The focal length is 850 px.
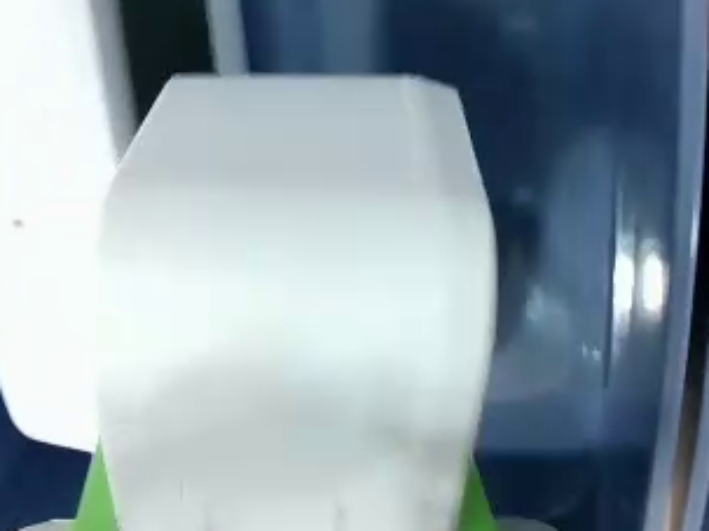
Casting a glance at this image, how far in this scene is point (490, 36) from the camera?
201 millimetres

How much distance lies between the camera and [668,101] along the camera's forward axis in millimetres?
127

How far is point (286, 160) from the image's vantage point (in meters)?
0.098

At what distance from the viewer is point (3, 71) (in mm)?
153

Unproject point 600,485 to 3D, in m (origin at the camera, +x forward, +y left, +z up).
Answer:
(0.236, -0.071, -0.065)

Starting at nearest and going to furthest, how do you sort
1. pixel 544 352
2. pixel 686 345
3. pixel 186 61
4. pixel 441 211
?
pixel 441 211 < pixel 686 345 < pixel 186 61 < pixel 544 352

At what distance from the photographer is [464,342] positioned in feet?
0.295

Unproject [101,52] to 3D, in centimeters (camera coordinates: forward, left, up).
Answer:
(15.1, 4.7, 3.9)

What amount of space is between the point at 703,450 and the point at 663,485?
0.41 inches

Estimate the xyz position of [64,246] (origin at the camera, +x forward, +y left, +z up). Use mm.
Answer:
(166, 59, 3)

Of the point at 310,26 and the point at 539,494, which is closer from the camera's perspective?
the point at 310,26

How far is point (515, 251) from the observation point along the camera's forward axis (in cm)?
22.4

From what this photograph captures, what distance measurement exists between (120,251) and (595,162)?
14.9 centimetres

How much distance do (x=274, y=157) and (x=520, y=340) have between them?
15.3cm

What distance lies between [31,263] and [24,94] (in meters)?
0.037

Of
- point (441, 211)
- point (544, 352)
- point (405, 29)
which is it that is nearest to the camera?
point (441, 211)

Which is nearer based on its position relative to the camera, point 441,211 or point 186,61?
point 441,211

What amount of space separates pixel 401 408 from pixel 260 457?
0.057 feet

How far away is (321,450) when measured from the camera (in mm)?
95

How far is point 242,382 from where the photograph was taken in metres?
0.092

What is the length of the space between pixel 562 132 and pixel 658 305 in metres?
0.078

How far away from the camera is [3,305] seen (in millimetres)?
178

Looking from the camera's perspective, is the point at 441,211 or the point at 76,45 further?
the point at 76,45
